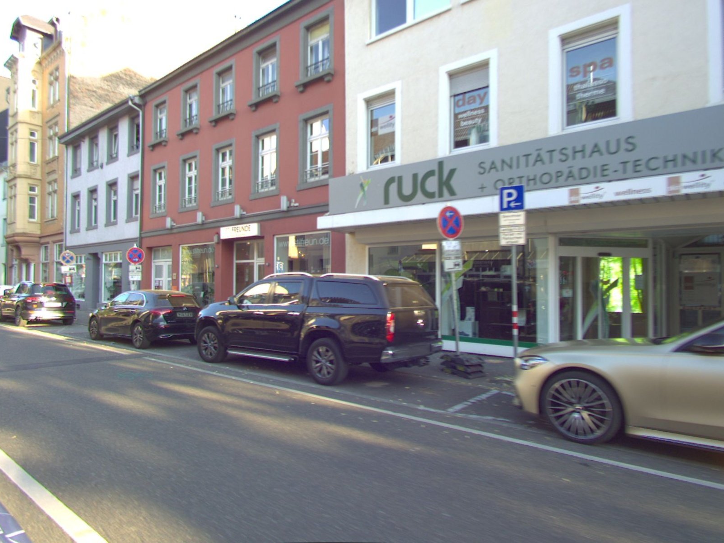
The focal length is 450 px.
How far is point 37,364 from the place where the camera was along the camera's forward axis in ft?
27.3

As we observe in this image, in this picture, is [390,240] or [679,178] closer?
[679,178]

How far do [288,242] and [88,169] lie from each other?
16470mm

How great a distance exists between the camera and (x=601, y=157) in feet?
24.7

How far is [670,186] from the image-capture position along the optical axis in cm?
694

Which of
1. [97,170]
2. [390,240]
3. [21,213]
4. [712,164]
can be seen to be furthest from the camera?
[21,213]

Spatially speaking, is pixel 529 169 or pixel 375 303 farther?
pixel 529 169

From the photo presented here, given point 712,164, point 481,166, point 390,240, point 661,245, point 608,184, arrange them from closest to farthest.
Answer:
1. point 712,164
2. point 608,184
3. point 481,166
4. point 390,240
5. point 661,245

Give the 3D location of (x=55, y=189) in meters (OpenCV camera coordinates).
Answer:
(-19.08, -4.96, 27.03)

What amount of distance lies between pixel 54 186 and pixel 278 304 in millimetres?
26640

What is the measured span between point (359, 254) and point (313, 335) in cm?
477

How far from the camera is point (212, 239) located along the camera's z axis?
53.4ft

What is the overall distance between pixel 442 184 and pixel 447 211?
0.58 meters

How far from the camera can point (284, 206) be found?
44.5ft

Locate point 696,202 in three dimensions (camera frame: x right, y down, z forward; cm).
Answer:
(525, -106, 741)

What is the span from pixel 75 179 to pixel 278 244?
688 inches

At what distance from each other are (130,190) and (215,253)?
6559 millimetres

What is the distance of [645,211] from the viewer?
7833mm

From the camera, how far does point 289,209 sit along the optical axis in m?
13.6

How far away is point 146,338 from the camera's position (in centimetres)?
1064

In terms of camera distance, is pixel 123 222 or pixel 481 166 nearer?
pixel 481 166

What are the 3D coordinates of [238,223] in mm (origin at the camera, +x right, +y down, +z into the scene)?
(-4244, -1583, 15216)

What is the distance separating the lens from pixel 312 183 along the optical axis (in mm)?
13150
